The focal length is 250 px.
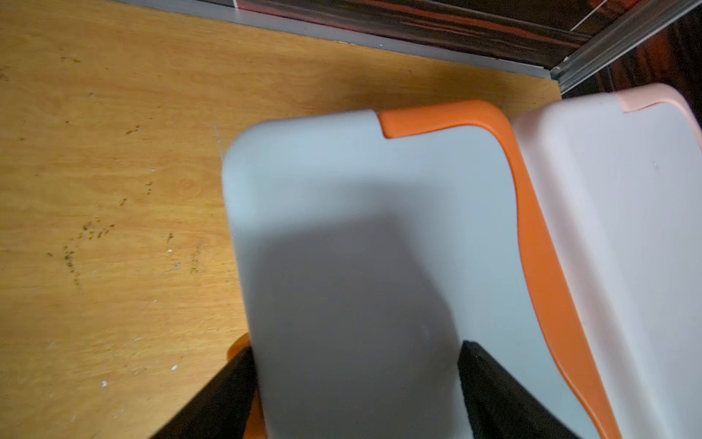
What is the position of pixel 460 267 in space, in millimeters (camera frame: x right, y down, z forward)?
(41, 18, 97)

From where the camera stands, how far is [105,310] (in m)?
0.200

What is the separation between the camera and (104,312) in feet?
0.655

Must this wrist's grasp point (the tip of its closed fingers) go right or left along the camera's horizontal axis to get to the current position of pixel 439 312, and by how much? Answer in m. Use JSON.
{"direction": "right", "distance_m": 0.031}

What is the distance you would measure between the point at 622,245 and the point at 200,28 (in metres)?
0.400

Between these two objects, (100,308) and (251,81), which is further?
(251,81)

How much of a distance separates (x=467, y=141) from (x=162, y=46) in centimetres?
32.2

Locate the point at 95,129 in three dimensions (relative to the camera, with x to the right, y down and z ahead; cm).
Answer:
(-23.9, -7.6, 22.5)

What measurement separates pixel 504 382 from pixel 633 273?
0.113 metres

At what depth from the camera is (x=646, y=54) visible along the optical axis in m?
0.336

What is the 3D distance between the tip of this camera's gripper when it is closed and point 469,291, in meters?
0.050

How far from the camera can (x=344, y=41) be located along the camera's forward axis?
1.029 ft

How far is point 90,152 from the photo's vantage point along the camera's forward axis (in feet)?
0.724

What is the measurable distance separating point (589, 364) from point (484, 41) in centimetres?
39.6

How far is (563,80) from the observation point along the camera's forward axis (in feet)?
1.323

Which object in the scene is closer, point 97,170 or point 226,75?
point 97,170

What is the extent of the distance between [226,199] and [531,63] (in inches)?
19.74

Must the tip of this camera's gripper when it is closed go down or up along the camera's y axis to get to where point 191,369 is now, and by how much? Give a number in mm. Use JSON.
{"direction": "down", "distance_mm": 68}

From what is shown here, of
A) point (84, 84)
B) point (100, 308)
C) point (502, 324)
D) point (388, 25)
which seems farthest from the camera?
point (388, 25)

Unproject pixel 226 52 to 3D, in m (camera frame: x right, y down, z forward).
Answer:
(-0.143, -0.171, 0.271)

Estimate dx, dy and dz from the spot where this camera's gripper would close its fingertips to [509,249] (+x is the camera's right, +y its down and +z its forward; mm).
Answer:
(63, -38, 7)

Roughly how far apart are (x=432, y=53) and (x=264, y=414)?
1.329ft

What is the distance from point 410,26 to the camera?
0.324m

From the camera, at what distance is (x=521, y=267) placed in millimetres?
102

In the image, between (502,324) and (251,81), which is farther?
(251,81)

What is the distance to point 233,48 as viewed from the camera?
0.275m

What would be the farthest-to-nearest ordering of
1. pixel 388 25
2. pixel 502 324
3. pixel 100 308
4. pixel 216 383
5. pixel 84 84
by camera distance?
1. pixel 388 25
2. pixel 84 84
3. pixel 100 308
4. pixel 502 324
5. pixel 216 383
